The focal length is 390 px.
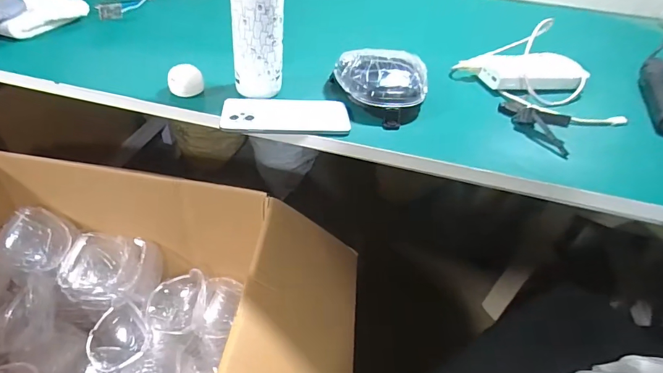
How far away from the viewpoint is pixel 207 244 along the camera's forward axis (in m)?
0.858

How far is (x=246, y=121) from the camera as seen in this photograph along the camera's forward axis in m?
0.485

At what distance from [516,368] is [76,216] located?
976 mm

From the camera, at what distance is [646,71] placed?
2.192ft

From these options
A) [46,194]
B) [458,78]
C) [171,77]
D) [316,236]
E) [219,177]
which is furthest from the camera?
[219,177]

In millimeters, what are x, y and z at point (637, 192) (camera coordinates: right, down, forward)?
(406, 9, 575)

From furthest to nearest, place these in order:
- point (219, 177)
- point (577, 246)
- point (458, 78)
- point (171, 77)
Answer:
1. point (219, 177)
2. point (577, 246)
3. point (458, 78)
4. point (171, 77)

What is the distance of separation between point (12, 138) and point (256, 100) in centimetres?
85.6

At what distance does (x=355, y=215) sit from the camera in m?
1.459

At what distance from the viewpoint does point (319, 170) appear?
4.981 feet

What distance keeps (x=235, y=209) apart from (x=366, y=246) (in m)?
0.750

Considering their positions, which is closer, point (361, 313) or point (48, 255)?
point (48, 255)

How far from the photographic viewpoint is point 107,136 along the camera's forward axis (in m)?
1.230

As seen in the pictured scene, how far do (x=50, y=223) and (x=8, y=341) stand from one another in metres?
0.238

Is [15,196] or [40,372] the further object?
[15,196]

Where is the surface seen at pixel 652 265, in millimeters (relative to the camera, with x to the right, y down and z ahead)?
(686, 173, 921)

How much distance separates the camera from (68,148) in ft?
3.643

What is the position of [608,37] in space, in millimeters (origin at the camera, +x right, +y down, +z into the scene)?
(604, -328, 949)

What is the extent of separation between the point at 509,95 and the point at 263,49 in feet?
1.174

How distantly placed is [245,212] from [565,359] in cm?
61.9

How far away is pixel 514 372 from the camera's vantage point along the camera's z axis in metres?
0.756

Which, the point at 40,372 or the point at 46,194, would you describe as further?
the point at 46,194

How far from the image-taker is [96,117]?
1.170 meters
